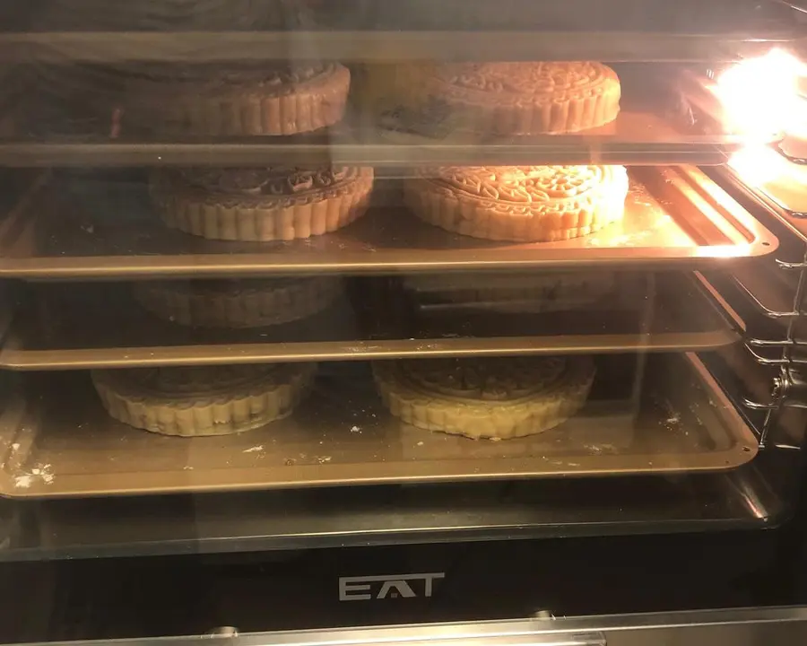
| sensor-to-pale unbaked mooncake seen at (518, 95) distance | 85.2 cm. |
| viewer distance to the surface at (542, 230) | 86.2 cm. |
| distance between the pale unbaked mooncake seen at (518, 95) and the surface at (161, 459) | 33.3 cm. |
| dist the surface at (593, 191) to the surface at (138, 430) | 34.6 cm. |
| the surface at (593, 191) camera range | 88.1 cm. |
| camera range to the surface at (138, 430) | 89.4 cm. |
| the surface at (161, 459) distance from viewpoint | 86.8 cm. |
